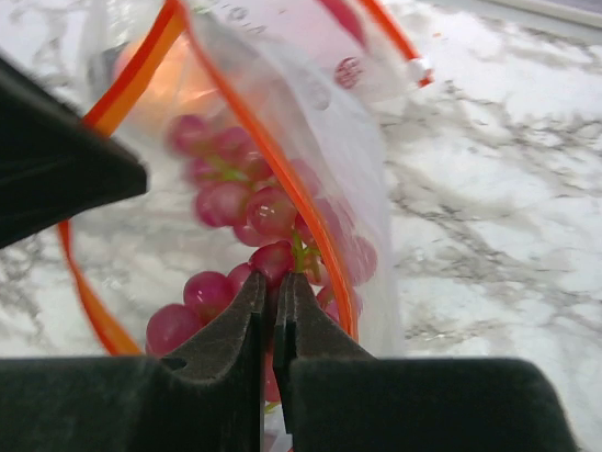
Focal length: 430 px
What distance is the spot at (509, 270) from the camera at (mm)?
Roughly 365 mm from the viewpoint.
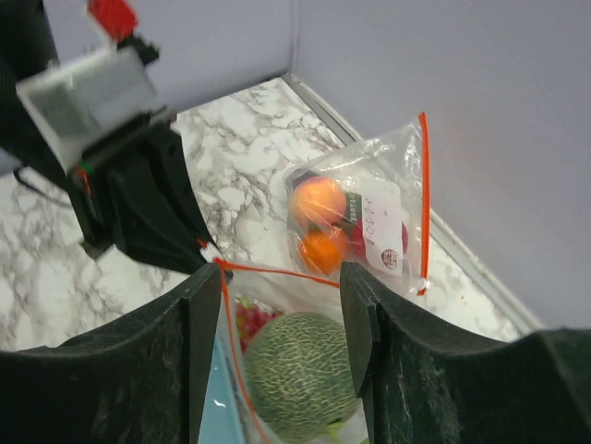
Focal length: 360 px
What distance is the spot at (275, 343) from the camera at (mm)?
Roughly 346 mm from the viewpoint.
